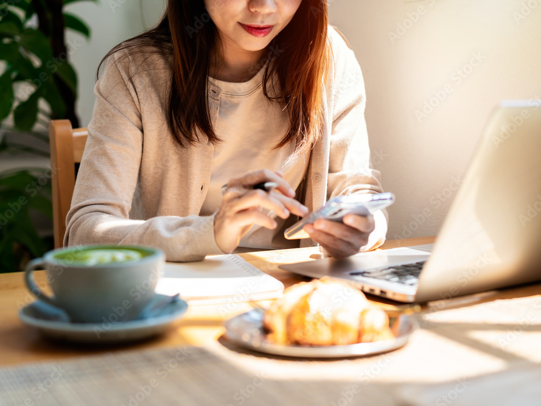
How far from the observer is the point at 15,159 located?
3118 millimetres

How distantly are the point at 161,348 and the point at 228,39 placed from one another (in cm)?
90

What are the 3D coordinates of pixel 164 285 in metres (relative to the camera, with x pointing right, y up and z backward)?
(-0.13, -0.10, -0.73)

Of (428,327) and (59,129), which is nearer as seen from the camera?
(428,327)

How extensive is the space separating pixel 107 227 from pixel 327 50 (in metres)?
0.70

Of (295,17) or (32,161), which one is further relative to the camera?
(32,161)

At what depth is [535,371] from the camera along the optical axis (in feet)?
1.36

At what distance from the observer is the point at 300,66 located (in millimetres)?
1276

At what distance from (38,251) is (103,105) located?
1219 mm

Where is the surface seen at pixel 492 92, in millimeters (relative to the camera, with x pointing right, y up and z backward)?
(504, 252, -1300)

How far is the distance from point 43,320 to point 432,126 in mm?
1169

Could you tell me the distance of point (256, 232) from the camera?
1347 millimetres

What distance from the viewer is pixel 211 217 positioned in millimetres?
882

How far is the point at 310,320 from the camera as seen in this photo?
50 centimetres

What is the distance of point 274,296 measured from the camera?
0.71 m

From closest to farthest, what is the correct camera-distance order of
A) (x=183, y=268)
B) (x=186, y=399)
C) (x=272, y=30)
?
(x=186, y=399)
(x=183, y=268)
(x=272, y=30)

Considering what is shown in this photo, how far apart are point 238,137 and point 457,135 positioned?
54 centimetres

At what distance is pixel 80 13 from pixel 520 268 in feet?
9.31

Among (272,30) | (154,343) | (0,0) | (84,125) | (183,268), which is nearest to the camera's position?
(154,343)

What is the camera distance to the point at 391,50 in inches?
62.7

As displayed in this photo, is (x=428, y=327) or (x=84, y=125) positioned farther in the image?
(x=84, y=125)

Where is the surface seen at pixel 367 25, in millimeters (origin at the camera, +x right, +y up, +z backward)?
(285, 519, -1678)

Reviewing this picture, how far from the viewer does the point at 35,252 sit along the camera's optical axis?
7.20 feet
